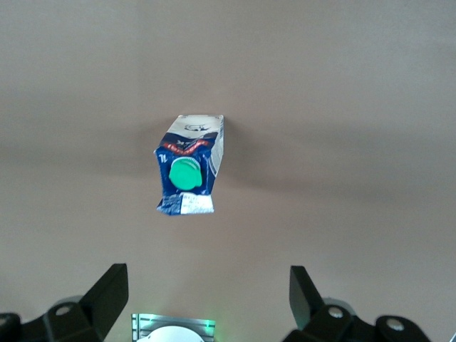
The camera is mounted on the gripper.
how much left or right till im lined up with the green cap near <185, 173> left by 33 millimetres
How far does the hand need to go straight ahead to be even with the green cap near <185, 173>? 123 millimetres
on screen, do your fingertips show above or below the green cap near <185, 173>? below
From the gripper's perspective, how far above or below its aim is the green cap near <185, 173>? up by 44 millimetres
